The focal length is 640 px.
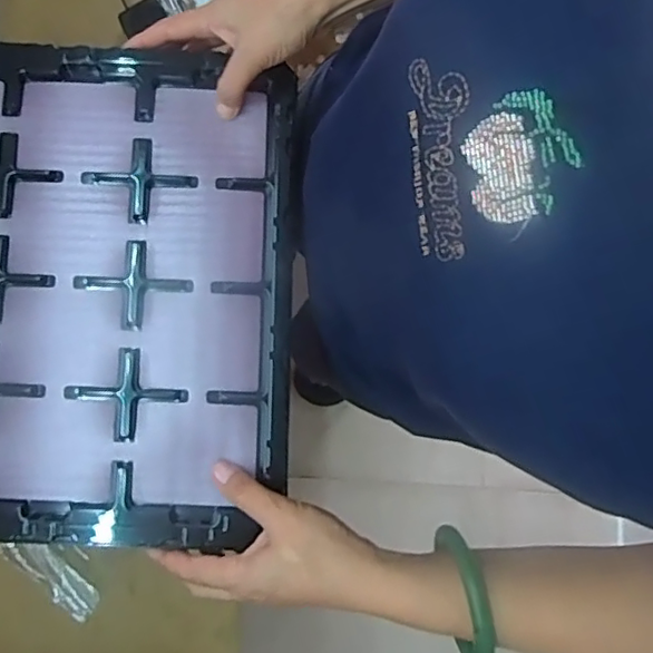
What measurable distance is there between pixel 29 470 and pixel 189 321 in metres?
0.155

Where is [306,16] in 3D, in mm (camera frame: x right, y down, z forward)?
(-13, -219, 432)

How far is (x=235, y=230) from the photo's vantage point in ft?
1.575

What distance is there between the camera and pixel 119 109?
1.536ft

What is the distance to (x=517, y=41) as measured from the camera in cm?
25.0

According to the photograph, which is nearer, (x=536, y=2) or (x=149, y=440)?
(x=536, y=2)

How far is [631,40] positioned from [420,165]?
9.0 centimetres

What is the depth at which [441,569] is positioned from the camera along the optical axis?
421mm

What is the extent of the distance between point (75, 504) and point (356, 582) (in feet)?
0.658

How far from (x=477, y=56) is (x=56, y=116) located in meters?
0.340

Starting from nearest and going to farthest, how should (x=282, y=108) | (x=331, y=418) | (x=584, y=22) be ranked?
1. (x=584, y=22)
2. (x=282, y=108)
3. (x=331, y=418)

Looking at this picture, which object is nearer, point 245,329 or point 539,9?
point 539,9

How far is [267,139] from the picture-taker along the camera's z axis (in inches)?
19.17

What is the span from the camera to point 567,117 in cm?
24.0

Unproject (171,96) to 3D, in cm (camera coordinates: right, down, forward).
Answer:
(-12.2, -18.0, 47.5)

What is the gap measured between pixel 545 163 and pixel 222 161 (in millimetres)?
293

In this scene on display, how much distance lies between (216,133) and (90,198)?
11.0 cm

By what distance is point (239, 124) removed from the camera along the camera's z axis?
0.485 meters

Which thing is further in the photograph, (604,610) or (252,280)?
(252,280)

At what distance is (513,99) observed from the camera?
0.250m

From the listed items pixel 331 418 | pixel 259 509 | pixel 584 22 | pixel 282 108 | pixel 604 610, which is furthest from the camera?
pixel 331 418

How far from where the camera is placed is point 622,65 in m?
0.229

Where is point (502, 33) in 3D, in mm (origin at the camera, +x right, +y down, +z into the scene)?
(69, -117, 254)
